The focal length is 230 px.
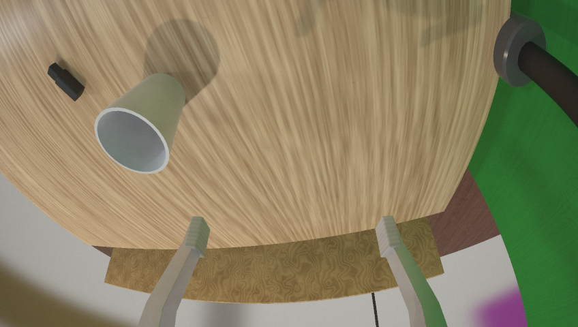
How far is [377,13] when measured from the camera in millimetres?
151

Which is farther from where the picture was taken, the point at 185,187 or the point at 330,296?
the point at 330,296

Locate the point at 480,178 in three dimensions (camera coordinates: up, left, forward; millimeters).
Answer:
(-35, -454, 406)

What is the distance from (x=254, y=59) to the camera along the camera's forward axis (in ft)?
0.603

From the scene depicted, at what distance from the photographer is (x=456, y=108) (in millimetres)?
218

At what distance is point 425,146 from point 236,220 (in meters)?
0.326

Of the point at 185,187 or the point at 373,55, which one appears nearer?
the point at 373,55

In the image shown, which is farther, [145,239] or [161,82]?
[145,239]

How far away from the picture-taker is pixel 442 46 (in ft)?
0.542

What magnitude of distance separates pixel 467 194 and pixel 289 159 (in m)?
2.500

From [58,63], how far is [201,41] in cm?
19.4

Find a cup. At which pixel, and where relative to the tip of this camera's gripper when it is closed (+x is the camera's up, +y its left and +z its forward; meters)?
(134, 133), offset (0.064, 0.153, 0.066)

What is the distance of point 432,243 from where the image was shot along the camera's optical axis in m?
0.485

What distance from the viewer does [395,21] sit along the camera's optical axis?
0.506ft

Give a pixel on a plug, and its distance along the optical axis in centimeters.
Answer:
(66,81), 15.5 centimeters

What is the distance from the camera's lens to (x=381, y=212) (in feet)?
1.270

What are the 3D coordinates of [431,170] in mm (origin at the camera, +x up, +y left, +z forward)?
(-11, -217, 302)

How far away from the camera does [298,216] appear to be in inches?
15.04

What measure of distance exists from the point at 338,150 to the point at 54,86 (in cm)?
38.0
